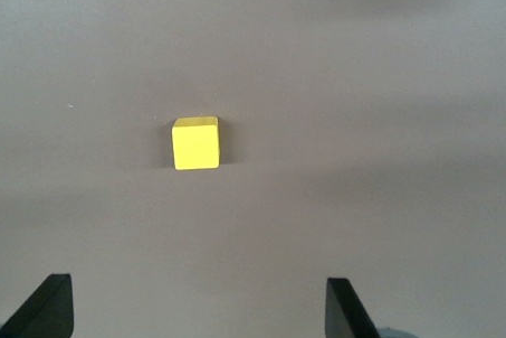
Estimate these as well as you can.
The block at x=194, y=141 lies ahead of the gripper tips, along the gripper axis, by 12.5 in.
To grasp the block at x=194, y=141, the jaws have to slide left.
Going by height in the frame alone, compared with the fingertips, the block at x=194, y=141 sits higher.
